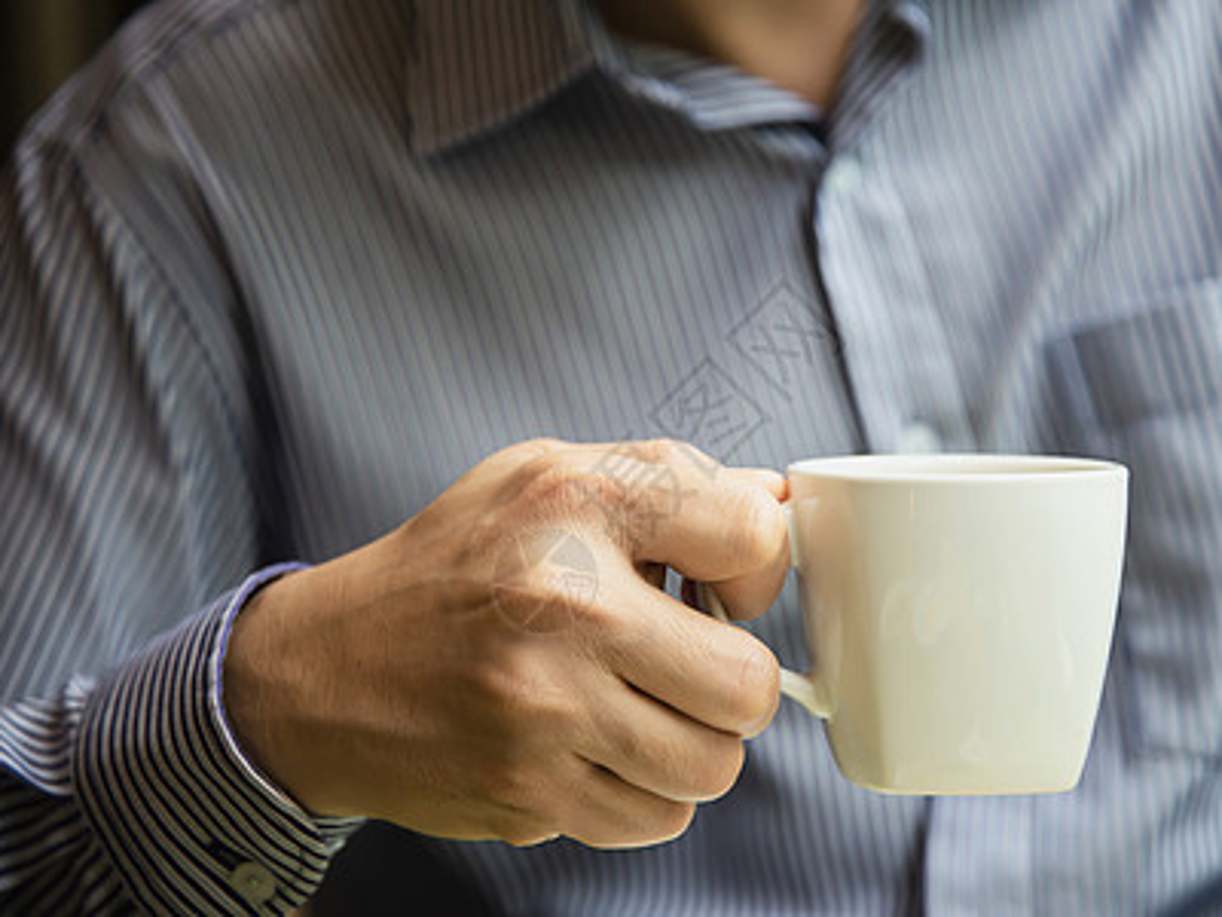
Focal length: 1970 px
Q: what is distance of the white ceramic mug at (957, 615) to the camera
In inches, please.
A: It's 18.2 in away.
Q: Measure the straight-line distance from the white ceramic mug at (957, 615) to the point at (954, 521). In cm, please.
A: Around 2.4 cm.
